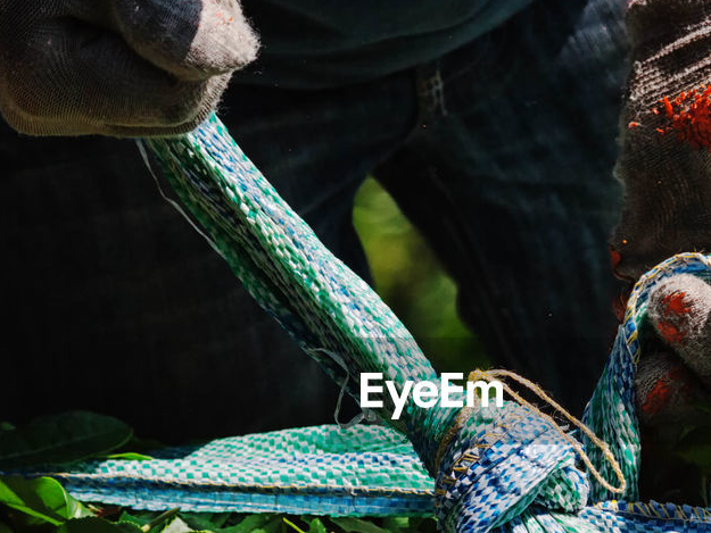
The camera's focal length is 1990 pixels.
Find the true width of the knot on sack near [511, 465]. 6.4 cm
